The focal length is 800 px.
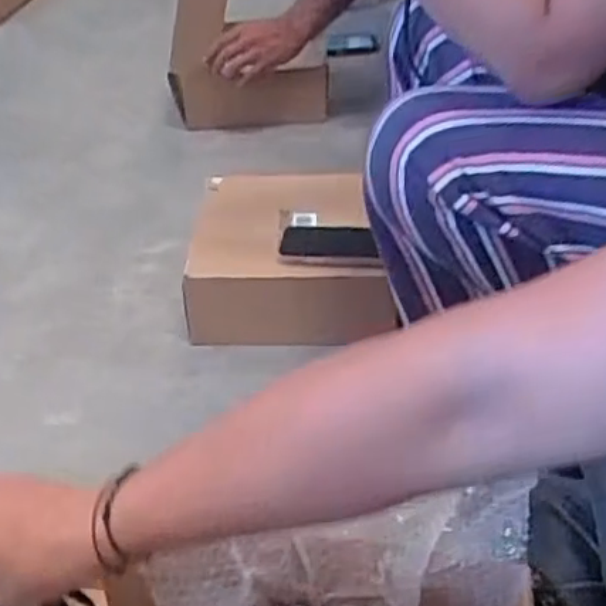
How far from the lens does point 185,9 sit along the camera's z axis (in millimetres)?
1416

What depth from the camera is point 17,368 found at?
0.993m

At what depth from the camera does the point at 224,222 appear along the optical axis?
1.048 meters

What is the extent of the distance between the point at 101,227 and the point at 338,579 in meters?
0.760

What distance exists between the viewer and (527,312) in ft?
1.224

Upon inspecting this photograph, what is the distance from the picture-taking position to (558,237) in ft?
2.375

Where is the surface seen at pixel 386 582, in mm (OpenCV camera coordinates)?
(68, 228, 632)

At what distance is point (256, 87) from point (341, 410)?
1215mm

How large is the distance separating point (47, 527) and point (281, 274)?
1.684ft

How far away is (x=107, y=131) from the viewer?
1.580m

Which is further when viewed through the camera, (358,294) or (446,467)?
(358,294)

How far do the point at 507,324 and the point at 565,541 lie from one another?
13.01 inches

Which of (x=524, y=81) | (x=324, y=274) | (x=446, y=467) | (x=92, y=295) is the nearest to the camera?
(x=446, y=467)

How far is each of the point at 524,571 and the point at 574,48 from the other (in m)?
0.396

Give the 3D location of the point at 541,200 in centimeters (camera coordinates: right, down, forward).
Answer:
(19.6, -7.9, 71.3)

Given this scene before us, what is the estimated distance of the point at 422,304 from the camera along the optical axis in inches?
35.11

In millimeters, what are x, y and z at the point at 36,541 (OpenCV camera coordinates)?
(-172, 153, 489)

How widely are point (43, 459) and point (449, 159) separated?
0.523m

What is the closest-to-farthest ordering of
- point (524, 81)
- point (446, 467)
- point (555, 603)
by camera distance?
point (446, 467) < point (555, 603) < point (524, 81)

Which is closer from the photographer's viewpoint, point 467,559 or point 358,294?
point 467,559

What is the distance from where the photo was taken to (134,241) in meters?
1.192

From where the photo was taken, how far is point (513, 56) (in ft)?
2.151
